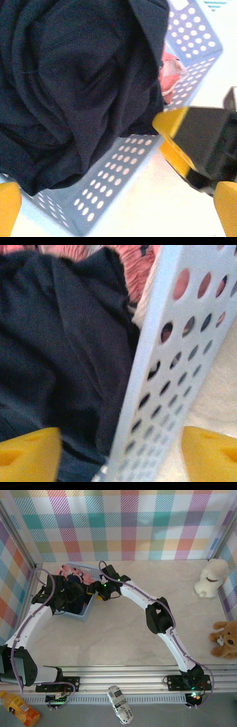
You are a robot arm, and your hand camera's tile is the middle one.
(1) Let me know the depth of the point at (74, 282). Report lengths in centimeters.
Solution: 11
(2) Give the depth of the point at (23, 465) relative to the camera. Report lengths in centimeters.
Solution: 6
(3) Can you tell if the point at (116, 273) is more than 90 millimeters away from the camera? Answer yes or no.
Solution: Yes
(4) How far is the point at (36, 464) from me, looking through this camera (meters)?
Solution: 0.07
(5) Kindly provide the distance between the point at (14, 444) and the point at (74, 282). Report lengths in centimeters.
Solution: 9
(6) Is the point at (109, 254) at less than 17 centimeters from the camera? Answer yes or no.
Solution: Yes
